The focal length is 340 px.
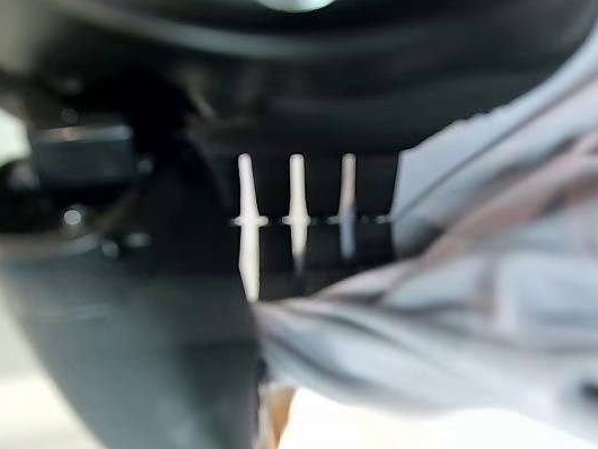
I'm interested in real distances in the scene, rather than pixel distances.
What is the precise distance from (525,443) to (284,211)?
13.6cm

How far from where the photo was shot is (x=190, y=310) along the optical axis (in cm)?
6.6

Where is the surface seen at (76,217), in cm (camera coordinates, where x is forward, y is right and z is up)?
(5.9, -3.7, 0.1)

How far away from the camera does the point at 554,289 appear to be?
73mm

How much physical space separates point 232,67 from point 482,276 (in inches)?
2.67

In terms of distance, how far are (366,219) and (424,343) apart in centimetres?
3.6

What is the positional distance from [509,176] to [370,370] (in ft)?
0.194

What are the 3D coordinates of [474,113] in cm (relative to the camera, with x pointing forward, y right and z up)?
(7.0, 3.7, 2.4)

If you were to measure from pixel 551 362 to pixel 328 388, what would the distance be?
51 millimetres

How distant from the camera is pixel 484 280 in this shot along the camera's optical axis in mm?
76

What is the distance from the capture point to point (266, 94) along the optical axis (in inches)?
2.43

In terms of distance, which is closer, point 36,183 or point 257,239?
point 36,183

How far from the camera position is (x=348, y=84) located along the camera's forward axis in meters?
0.061

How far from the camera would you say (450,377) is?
2.98 inches

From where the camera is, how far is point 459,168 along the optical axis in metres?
0.143

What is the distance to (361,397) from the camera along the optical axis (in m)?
0.080

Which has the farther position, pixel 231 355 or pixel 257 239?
pixel 257 239

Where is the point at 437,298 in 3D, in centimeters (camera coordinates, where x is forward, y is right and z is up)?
(7.9, 3.3, -1.7)

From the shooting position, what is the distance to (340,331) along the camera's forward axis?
7.9 cm

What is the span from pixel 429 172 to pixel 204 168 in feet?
0.354
